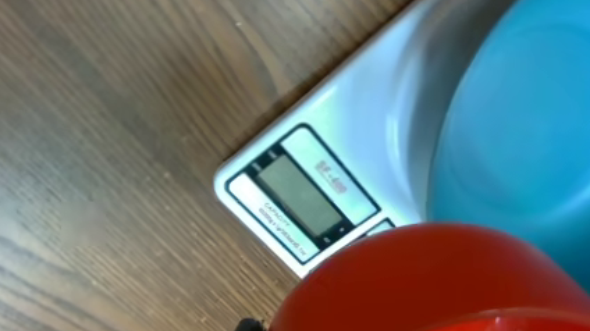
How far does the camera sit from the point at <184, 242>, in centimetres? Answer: around 26.3 centimetres
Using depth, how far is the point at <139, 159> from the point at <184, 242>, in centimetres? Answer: around 5.6 centimetres
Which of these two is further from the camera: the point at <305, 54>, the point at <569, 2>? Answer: the point at <305, 54>
